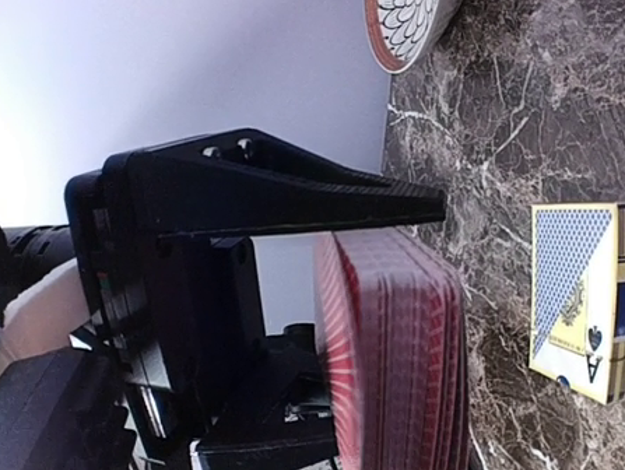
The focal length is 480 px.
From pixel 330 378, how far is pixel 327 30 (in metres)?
0.458

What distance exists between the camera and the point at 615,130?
0.190 m

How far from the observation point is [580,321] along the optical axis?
194 millimetres

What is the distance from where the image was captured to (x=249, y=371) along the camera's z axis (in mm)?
182

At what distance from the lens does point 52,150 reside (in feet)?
1.710

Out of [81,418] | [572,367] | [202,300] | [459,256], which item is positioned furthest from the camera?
[459,256]

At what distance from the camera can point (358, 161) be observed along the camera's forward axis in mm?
594

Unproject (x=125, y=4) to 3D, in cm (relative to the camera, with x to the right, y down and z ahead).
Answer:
(-20.8, -25.2, 45.9)

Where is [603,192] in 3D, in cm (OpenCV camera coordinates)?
(14.0, -2.3, 20.2)

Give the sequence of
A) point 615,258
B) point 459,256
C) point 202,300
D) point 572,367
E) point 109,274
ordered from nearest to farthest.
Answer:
point 109,274 < point 202,300 < point 615,258 < point 572,367 < point 459,256

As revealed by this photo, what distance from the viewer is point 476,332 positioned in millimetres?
341

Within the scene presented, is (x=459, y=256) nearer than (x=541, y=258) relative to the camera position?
No

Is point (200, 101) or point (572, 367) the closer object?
point (572, 367)

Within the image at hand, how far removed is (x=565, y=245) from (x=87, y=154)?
20.53 inches

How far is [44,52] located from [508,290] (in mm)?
527

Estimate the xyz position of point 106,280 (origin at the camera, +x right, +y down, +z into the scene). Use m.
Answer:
(-0.058, 0.012, 0.127)

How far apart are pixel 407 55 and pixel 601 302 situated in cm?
28.3

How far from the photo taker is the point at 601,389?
0.178 m

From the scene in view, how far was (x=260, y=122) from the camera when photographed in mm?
553

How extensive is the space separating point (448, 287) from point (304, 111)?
0.498 meters

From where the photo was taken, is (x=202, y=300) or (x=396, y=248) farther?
(x=202, y=300)

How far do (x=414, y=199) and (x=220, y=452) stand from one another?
3.73 inches

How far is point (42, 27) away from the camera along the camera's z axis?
17.70 inches
